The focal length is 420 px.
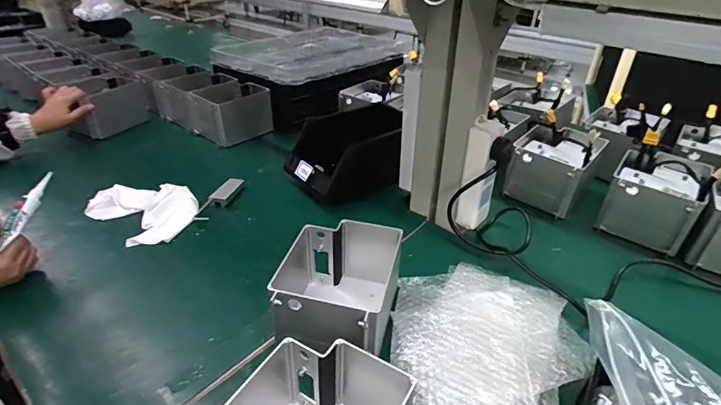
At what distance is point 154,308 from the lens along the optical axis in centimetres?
56.6

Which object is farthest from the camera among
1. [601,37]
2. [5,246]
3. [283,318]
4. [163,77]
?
[163,77]

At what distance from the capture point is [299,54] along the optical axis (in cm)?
117.8

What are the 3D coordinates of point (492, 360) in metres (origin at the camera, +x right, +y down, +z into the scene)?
(0.152, 0.181, 0.479)

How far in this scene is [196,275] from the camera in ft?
2.05

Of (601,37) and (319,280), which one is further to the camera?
(601,37)

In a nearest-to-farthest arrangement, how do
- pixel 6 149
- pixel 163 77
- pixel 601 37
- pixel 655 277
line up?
pixel 655 277 < pixel 601 37 < pixel 6 149 < pixel 163 77

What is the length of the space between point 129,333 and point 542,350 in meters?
0.51

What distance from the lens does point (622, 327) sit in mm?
371

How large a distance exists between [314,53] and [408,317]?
0.90 metres

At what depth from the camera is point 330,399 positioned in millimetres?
439

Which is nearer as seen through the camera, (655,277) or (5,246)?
(5,246)

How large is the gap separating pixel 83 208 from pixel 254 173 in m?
0.31

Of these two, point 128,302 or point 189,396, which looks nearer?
point 189,396

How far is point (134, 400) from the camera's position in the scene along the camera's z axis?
46.0cm

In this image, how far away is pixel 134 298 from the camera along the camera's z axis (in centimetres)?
58.2

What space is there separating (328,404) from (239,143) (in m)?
0.71

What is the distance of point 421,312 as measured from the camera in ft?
1.78

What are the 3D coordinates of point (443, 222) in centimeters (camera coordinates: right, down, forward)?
(14.2, 3.5, 71.3)

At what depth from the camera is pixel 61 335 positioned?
527 millimetres

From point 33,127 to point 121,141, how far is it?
0.539 feet

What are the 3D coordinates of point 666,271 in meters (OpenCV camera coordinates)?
(0.462, 0.105, 0.630)

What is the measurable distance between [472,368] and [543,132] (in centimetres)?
54.3
